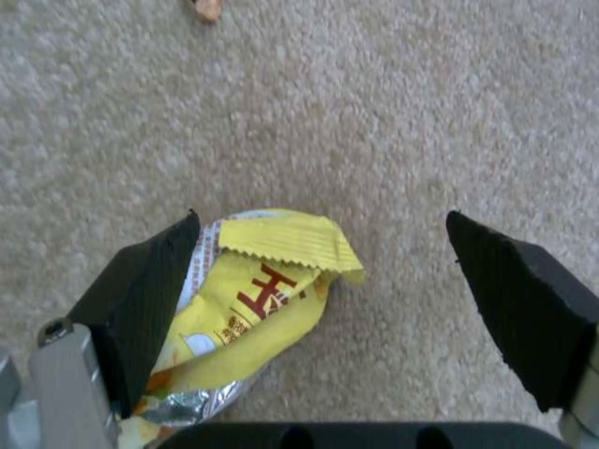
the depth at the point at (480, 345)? 15 centimeters.
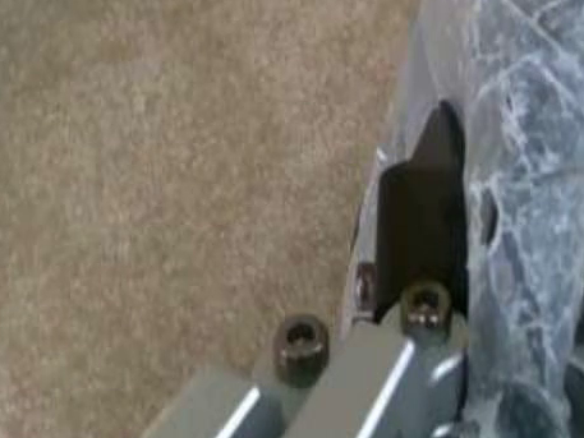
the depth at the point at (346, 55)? 43 centimeters.
